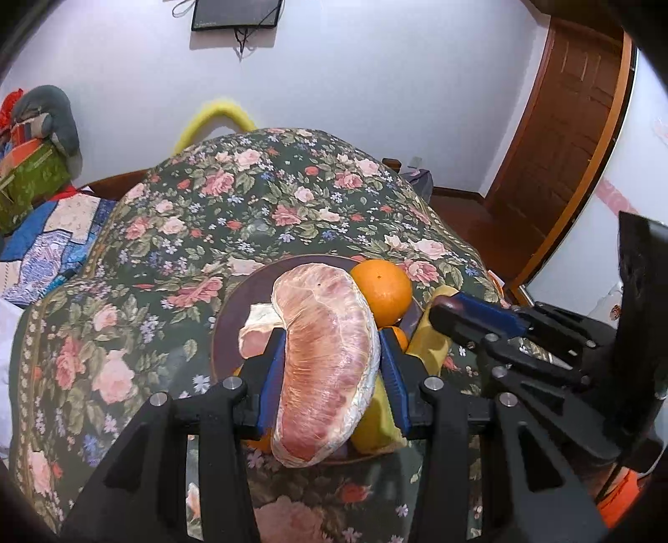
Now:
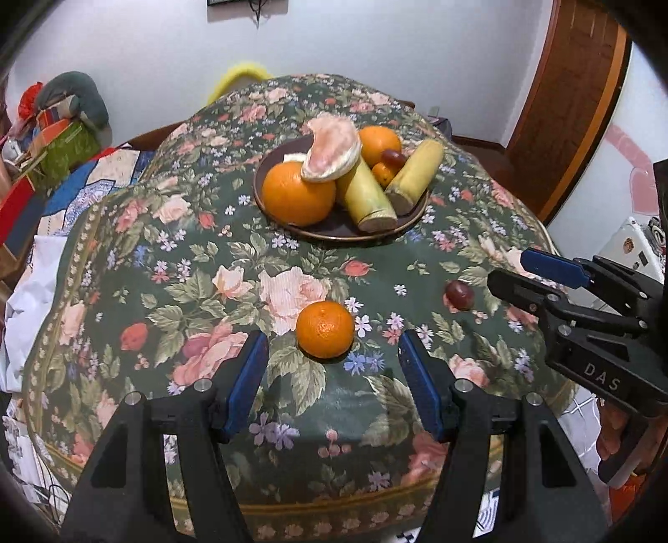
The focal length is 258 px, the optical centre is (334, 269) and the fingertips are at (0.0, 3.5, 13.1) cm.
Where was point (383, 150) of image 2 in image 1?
[396, 317]
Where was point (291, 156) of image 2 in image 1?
[259, 310]
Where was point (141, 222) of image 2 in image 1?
[80, 390]
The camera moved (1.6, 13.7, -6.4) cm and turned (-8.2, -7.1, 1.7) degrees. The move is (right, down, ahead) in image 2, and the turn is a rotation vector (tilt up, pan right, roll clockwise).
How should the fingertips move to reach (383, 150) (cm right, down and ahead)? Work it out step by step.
Match in image 1: (396, 317)
Lens distortion: too large to triangulate
Depth by eye ~ 26.3 cm
Right of the camera ~ 5.5 cm
Down from the camera ~ -13.2 cm
Offset = (right, down, depth) - fingertips = (5.5, -13.2, 26.3) - (0.0, 3.5, 13.1) = (5.5, -16.7, 13.2) cm
Between the fingers? no
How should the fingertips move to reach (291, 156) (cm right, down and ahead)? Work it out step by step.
Match in image 1: (259, 310)
Lens distortion: too large to triangulate
Depth by eye ~ 28.0 cm
Right of the camera ~ -5.1 cm
Down from the camera ~ -13.4 cm
Offset = (right, down, depth) - fingertips = (-5.1, -13.4, 28.0) - (0.0, 3.5, 13.1) = (-5.1, -16.9, 14.9) cm
Between the fingers? no
